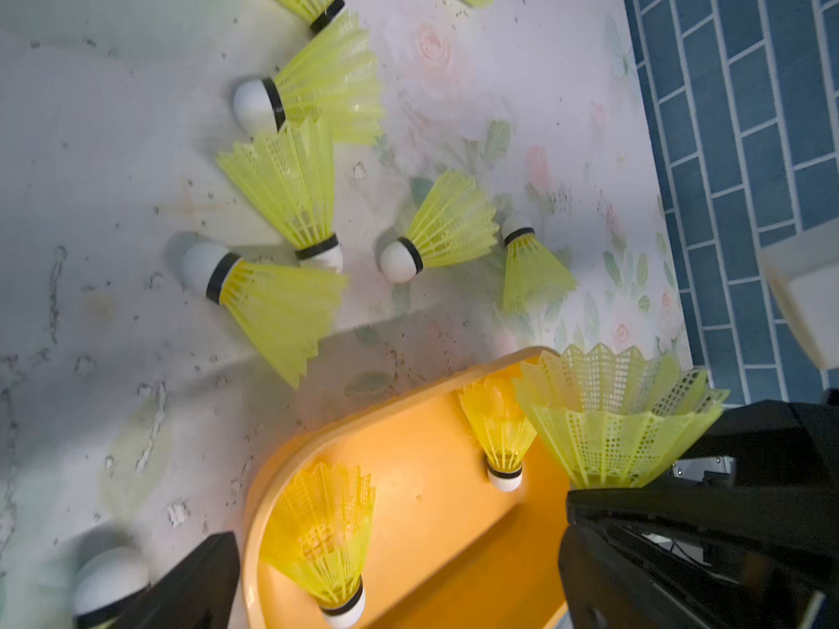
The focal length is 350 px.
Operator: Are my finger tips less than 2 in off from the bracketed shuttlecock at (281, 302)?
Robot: no
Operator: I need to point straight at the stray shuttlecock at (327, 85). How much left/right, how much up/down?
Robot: 1.6 in left, 4.5 in up
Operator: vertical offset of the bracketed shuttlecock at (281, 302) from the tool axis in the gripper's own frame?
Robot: 0.8 in up
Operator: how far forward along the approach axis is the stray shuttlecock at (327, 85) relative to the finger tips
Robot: 6.8 in
